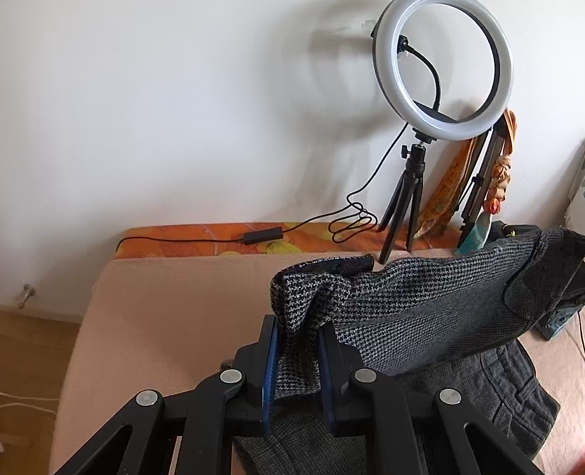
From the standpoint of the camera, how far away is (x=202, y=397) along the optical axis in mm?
62

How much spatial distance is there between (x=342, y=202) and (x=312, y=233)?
8.7 cm

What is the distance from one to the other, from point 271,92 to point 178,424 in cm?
42.7

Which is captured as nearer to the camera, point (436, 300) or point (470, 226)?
point (436, 300)

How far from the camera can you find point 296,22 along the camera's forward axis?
32.1cm

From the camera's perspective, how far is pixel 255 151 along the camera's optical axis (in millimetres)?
437

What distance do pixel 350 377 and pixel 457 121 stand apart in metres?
0.427

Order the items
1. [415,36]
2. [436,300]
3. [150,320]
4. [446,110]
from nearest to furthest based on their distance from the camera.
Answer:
[436,300] < [150,320] < [415,36] < [446,110]

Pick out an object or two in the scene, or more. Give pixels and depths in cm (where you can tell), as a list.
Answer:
- peach-covered bed [159,313]: 32.1 cm
- houndstooth pants [416,308]

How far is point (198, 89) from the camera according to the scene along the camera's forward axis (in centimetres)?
36.2

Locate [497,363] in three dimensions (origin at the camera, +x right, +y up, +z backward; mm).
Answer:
(269, -162, -261)

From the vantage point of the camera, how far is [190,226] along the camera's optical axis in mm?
486

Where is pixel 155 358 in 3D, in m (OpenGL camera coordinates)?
(-0.159, -0.136, -0.267)

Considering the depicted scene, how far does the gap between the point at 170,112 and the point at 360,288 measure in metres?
0.413

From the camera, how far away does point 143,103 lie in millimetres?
355

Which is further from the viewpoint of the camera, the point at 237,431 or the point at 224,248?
the point at 224,248

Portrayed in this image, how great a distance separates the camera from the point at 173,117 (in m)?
0.380

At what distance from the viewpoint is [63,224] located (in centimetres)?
43.8
